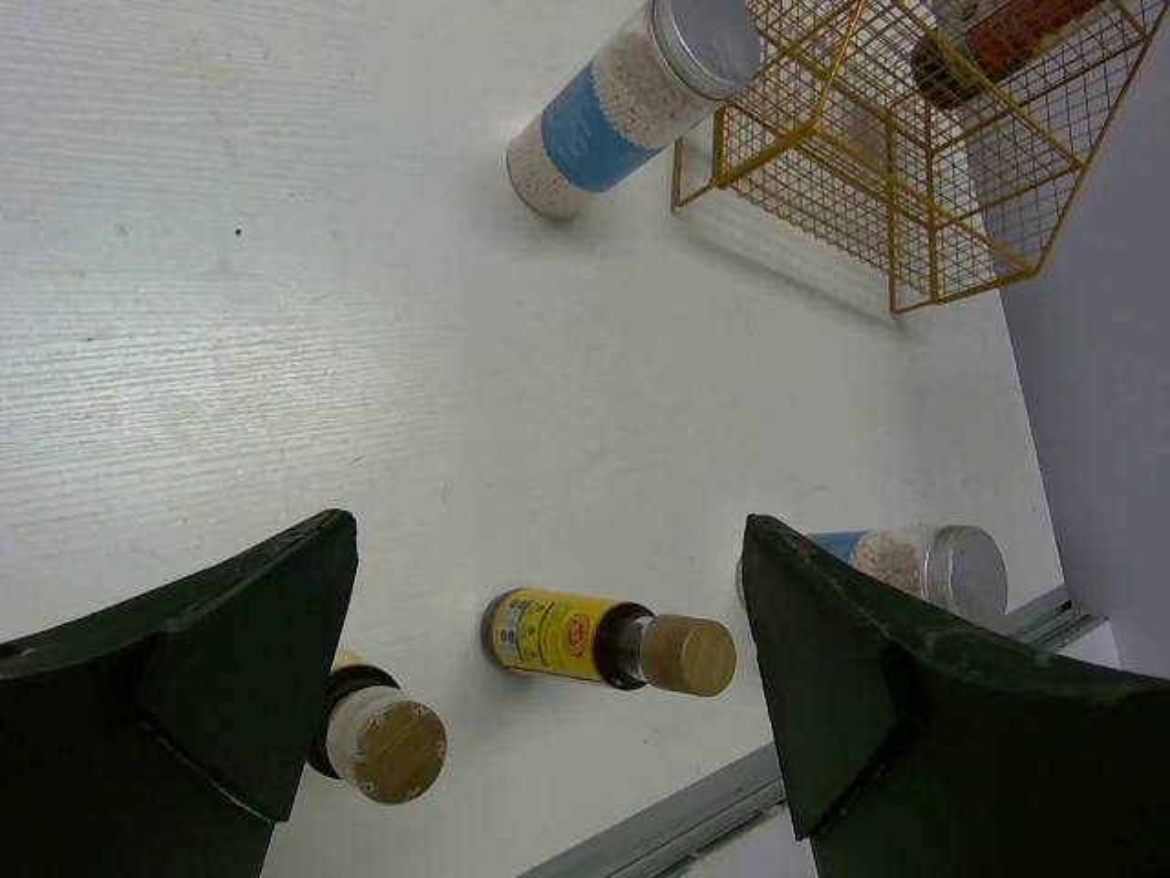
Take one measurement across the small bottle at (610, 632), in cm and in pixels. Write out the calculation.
True size ≈ 3.4 cm
Edge pixels: (603, 682), (615, 601)
Apparent size = √((615 − 603)² + (682 − 601)²) = 82 px
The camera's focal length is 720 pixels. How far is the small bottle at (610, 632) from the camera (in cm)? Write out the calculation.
Depth = focal length × true size ÷ apparent size = 720 × 3.4 ÷ 82 = 29.9 cm
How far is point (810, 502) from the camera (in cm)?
53.3
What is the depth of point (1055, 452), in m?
0.769
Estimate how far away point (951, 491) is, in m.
0.638
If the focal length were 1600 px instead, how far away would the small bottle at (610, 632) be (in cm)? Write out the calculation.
Depth = focal length × true size ÷ apparent size = 1600 × 3.4 ÷ 82 = 66.3 cm
